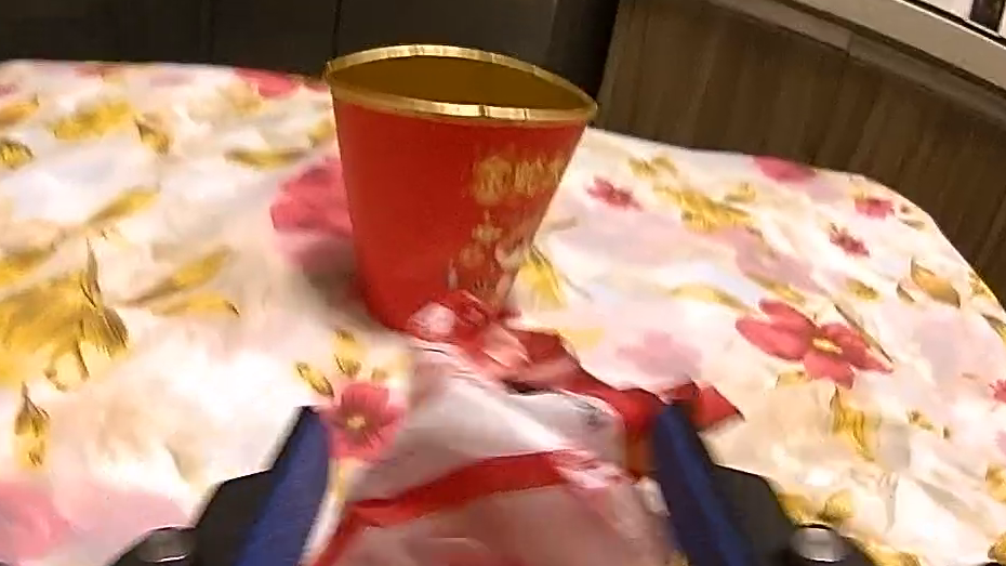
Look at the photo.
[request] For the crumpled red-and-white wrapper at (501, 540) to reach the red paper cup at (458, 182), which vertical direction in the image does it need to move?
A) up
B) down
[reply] A) up
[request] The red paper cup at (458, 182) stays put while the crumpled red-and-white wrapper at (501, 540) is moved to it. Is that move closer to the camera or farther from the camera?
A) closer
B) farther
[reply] B) farther
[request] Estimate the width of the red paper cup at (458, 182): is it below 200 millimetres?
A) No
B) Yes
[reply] B) Yes
